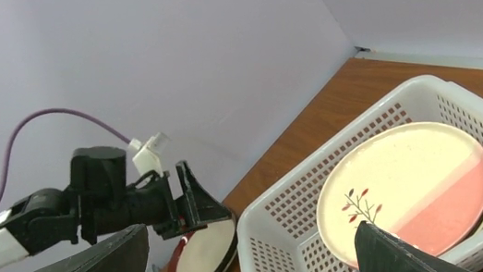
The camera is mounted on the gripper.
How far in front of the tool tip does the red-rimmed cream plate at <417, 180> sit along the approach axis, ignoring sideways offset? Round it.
0.20 metres.
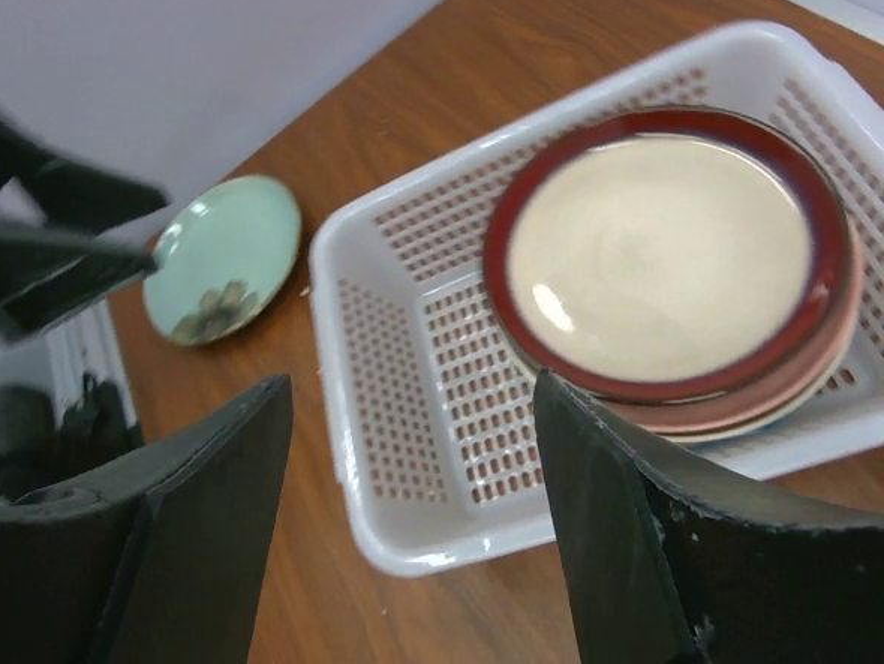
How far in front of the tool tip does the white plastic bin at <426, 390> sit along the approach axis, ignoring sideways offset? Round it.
0.17 metres.
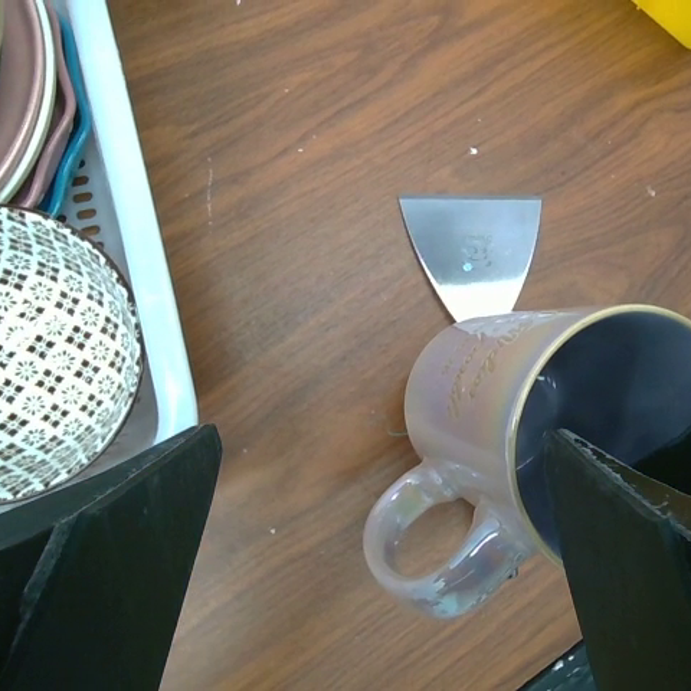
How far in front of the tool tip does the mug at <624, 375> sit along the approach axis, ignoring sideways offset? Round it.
0.06 metres.
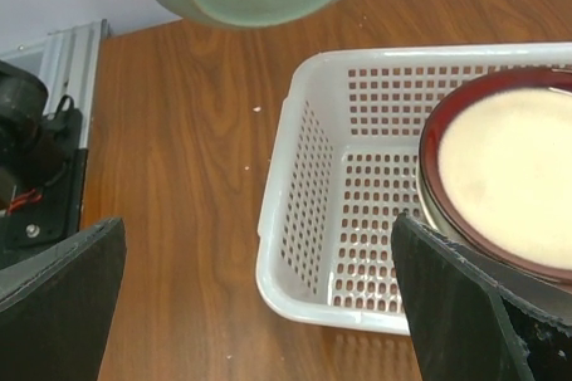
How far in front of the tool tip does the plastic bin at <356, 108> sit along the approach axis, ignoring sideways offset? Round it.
0.29 metres.
